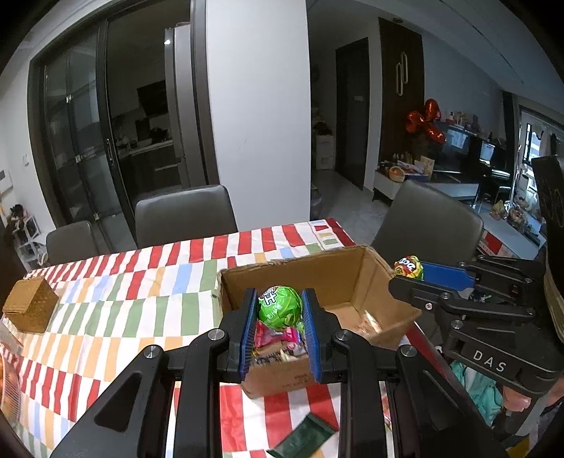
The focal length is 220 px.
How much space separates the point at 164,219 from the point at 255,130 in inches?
30.50

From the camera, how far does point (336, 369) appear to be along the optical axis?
6.5 centimetres

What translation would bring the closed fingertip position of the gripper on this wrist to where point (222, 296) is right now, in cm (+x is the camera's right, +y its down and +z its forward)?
(-7.0, 3.6, 12.7)

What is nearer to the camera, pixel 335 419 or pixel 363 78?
pixel 335 419

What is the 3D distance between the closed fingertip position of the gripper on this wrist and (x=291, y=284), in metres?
0.199

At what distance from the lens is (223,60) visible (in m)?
0.849

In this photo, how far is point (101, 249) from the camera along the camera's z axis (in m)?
1.410

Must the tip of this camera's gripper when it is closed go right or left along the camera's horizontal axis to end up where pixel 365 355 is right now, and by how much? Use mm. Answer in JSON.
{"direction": "right", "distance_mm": 31}

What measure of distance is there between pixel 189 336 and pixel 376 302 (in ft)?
1.091

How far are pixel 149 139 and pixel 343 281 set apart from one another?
11.887ft

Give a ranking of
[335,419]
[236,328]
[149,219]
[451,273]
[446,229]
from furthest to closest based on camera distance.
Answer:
[149,219]
[446,229]
[335,419]
[451,273]
[236,328]

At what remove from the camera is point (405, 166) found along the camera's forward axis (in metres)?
1.943

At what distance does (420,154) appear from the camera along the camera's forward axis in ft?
6.664

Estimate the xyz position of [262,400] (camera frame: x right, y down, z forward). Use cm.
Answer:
(-2.6, 23.9, 25.7)

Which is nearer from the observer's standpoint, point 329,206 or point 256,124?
point 256,124

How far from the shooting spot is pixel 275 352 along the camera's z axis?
0.306 m

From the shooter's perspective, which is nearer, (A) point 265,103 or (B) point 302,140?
(A) point 265,103

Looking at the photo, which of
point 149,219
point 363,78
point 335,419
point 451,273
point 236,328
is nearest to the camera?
point 236,328

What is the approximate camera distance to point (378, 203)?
7.724ft

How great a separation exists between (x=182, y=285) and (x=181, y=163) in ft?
4.006

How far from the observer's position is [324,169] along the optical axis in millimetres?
3388

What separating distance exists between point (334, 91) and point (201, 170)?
2.687 meters

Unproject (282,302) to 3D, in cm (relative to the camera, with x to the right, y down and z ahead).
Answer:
(0.1, 3.1, 10.5)

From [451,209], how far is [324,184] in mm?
2410

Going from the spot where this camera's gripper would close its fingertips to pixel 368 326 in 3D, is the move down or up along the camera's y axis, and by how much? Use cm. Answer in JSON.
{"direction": "down", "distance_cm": 10.4}

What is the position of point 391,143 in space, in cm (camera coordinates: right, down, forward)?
(127.1, -108.8, 204.3)

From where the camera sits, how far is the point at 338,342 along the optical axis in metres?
0.074
